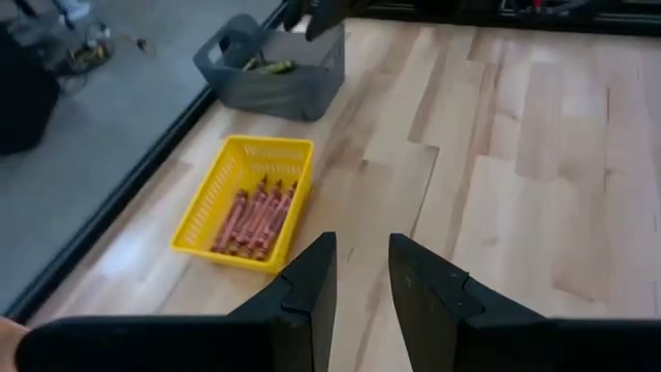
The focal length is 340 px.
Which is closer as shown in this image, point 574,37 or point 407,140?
point 407,140

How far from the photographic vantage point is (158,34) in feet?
8.294

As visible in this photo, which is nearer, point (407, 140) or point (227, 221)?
point (227, 221)

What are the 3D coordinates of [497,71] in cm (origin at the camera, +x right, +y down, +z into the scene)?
(23.8, -17.0, 48.2)

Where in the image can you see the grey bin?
(274, 72)

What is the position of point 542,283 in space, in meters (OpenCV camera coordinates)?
(0.194, 0.088, 0.307)

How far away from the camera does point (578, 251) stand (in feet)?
1.045

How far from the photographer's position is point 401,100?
1.566ft

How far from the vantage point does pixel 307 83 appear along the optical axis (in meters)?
0.421

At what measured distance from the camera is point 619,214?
33.3cm

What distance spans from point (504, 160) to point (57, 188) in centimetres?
210.0

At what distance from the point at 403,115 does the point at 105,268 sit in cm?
41.8

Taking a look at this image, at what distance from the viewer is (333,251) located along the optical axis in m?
0.089

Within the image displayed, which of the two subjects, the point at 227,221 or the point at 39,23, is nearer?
the point at 227,221

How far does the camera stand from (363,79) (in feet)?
1.699

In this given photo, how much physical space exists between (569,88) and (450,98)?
0.505 ft

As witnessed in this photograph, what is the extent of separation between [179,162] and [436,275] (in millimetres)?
467

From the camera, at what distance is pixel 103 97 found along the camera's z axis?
84.36 inches
